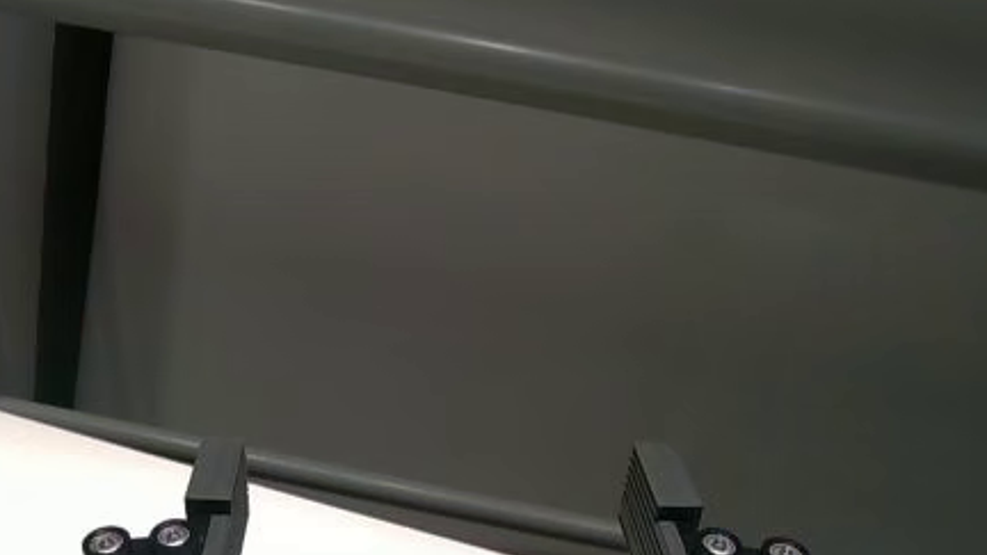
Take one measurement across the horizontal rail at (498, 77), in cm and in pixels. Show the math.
Physical span: about 4.0 cm
Edges: (495, 98), (506, 39)
Apparent span = sqrt((506 - 495)^2 + (98 - 39)^2) = 60 px
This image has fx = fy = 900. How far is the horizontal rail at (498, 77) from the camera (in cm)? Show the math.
Distance from the camera = focal length * physical span / apparent span = 900 * 4.0 / 60 = 60.0 cm
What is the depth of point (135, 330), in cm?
95.9
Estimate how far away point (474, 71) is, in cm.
63.2
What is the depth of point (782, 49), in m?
0.804
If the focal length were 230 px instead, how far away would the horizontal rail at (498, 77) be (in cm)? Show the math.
Distance from the camera = focal length * physical span / apparent span = 230 * 4.0 / 60 = 15.3 cm
